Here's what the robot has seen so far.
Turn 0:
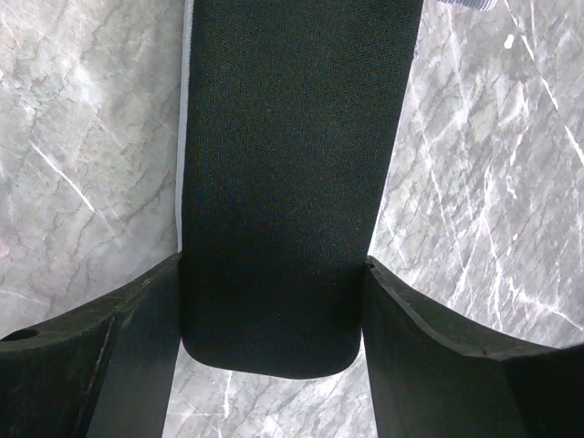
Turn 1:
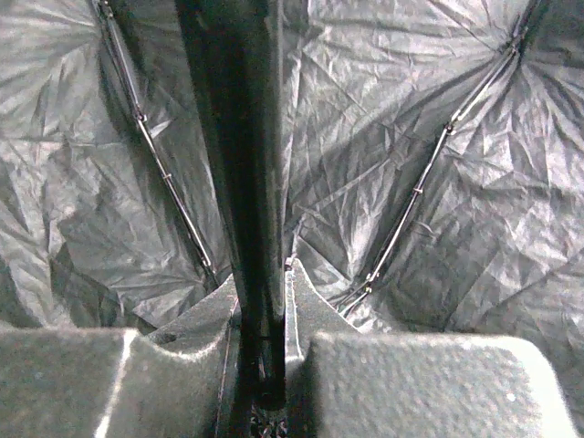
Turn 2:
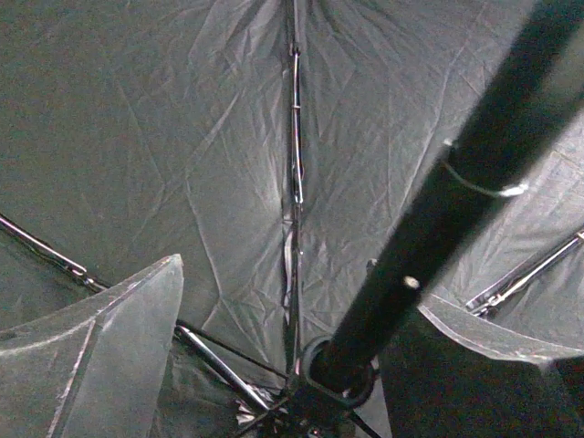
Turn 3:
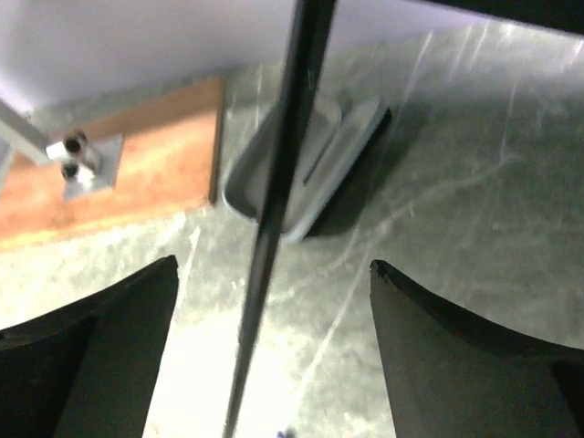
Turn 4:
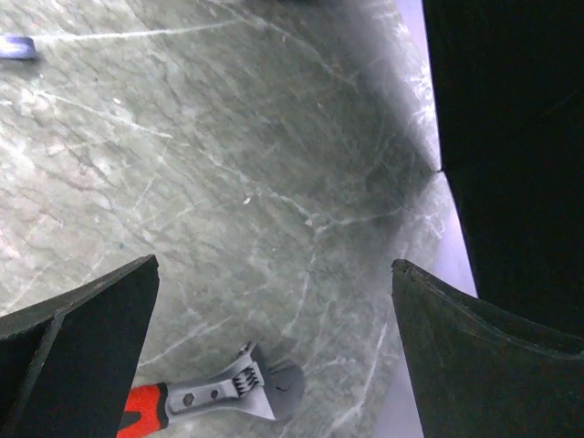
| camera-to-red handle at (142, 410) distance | 25.0 centimetres. |
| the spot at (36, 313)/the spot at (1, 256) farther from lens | The spot at (1, 256). |
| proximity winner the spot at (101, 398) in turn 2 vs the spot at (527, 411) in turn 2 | The spot at (527, 411) in turn 2. |
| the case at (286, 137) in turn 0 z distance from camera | 11.8 centimetres. |
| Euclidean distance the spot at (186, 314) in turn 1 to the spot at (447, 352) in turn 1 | 7.0 centimetres. |
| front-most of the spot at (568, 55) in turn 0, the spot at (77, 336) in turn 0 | The spot at (77, 336) in turn 0. |
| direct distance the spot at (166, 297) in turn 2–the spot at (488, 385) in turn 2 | 10.1 centimetres. |
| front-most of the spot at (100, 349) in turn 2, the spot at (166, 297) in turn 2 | The spot at (100, 349) in turn 2. |
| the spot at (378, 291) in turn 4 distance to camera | 45.0 centimetres. |
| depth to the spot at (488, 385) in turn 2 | 5.8 centimetres. |
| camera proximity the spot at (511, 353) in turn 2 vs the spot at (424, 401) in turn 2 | The spot at (511, 353) in turn 2. |
